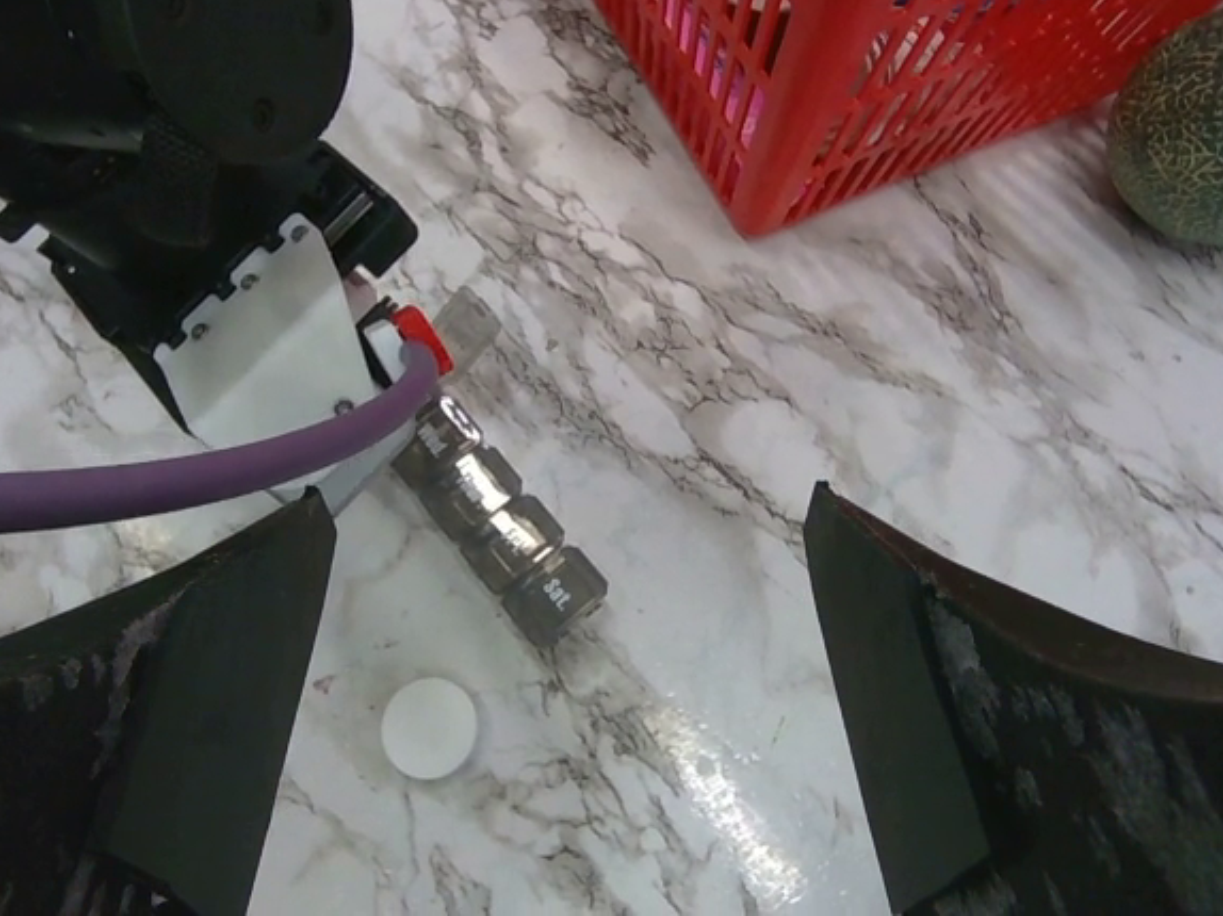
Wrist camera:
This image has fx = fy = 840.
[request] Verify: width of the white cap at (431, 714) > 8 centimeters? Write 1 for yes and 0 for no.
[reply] 0
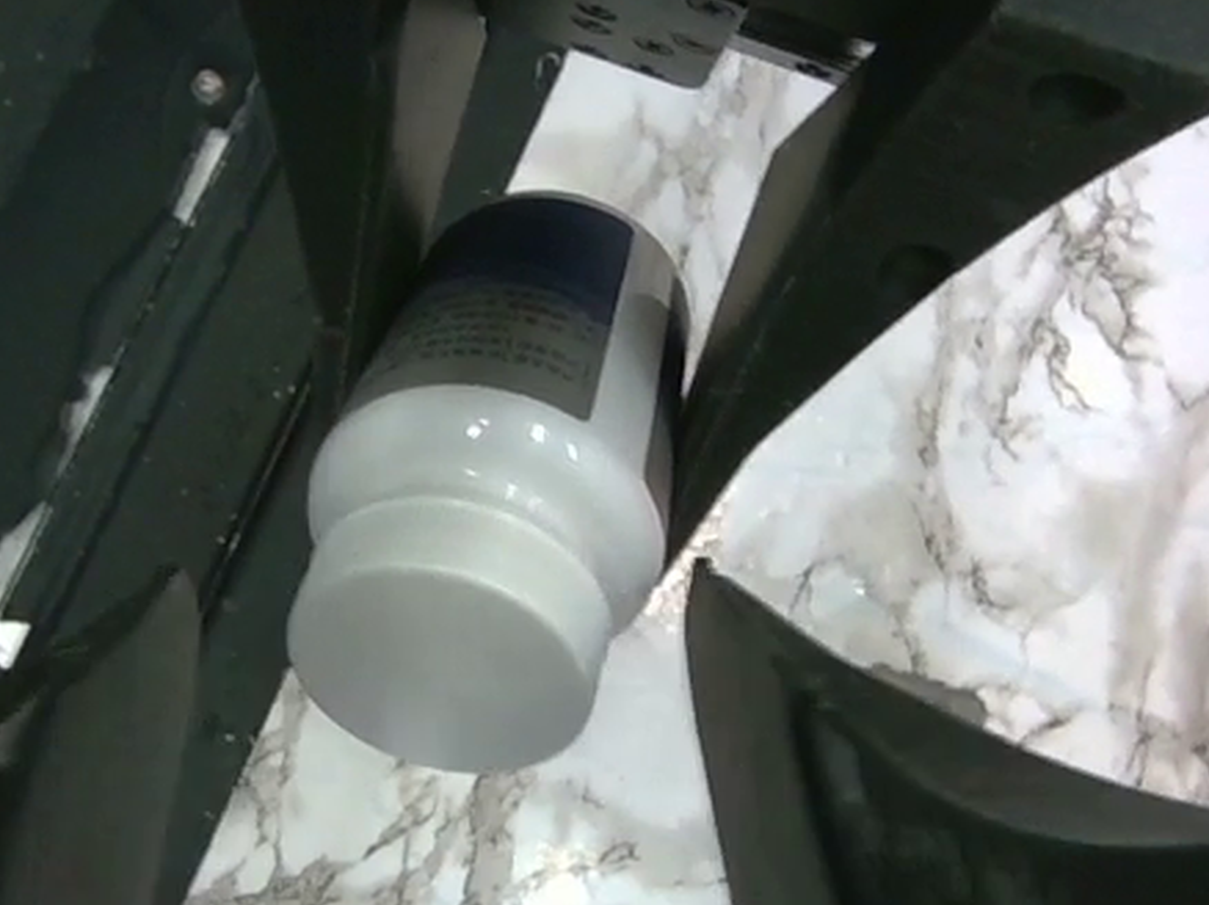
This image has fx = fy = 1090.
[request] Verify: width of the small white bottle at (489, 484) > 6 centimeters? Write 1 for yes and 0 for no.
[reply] 0
